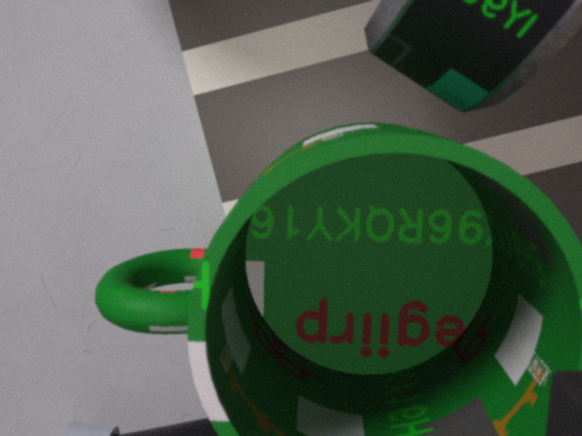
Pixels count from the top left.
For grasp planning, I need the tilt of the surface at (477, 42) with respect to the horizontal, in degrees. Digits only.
45
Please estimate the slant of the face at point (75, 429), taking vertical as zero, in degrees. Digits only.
6
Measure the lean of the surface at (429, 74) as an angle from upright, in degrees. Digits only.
17
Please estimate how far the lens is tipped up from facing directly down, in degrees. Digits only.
10
